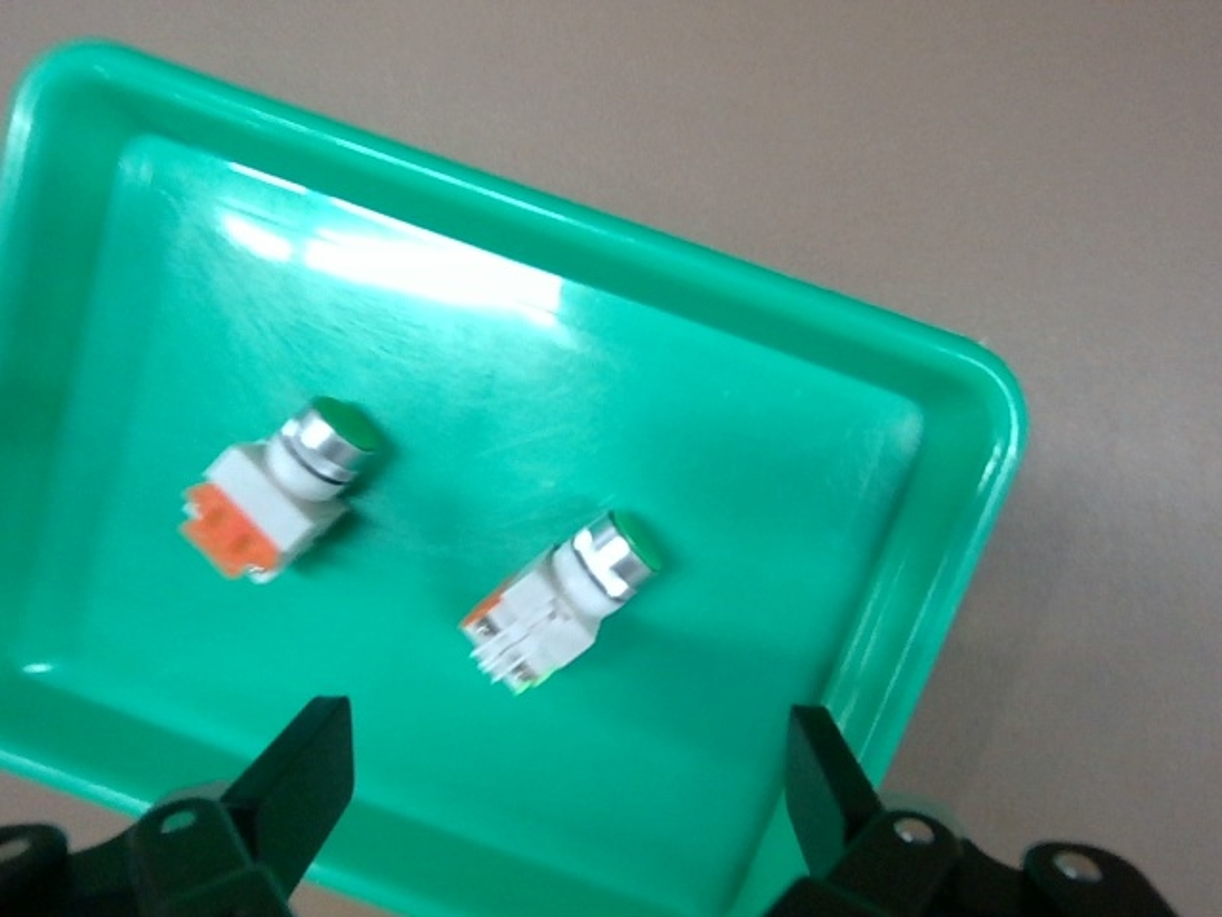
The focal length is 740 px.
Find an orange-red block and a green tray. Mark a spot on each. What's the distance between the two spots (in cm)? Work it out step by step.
Orange-red block: pixel (275, 493), depth ≈ 23.9 cm
Green tray: pixel (802, 440), depth ≈ 25.6 cm
Offset across the image ≈ 17.6 cm
Depth offset = 25.6 - 23.9 = 1.7 cm
Straight-line distance = √(offset across the image² + depth offset²) = √(17.6² + 1.7²) = 17.7 cm
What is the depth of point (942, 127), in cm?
24.0
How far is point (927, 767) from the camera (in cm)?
27.0
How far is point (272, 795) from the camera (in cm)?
11.6
